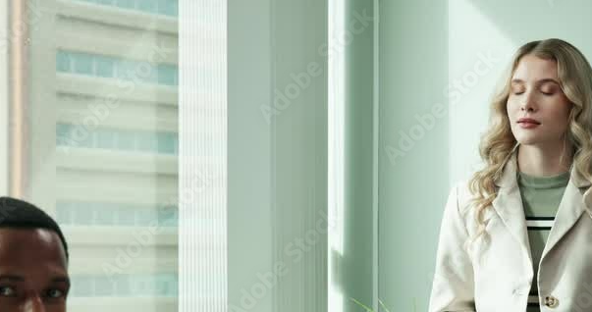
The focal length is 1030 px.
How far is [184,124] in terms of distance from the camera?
4.14 meters

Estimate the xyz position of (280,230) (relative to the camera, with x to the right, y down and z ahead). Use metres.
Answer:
(-0.07, 0.32, 4.38)

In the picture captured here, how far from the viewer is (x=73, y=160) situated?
149 inches

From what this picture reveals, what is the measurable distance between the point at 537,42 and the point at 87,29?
1.81m

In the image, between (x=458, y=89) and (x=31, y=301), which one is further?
(x=458, y=89)

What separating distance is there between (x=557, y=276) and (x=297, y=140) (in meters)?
2.10

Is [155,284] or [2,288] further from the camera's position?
[155,284]

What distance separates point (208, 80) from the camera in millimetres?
4226

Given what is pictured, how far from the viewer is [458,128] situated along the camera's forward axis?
4.46m

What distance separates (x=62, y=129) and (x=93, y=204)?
0.30m

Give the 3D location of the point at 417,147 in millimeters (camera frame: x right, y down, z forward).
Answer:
(549, -38, 4613)

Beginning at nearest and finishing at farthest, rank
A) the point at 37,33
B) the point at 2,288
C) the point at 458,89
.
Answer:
1. the point at 2,288
2. the point at 37,33
3. the point at 458,89

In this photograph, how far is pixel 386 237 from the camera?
4.71 metres

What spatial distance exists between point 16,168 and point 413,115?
182cm

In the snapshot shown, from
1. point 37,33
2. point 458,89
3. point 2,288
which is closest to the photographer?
point 2,288

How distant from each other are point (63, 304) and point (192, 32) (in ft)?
9.78

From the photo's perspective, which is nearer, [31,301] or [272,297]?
[31,301]

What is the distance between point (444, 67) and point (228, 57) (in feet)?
3.19

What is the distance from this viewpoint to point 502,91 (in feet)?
9.03

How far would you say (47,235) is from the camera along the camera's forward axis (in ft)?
4.22

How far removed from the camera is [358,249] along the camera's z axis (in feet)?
15.2

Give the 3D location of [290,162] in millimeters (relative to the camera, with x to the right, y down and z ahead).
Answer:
(-25, 28, 4443)

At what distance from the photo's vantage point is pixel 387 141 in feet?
15.5
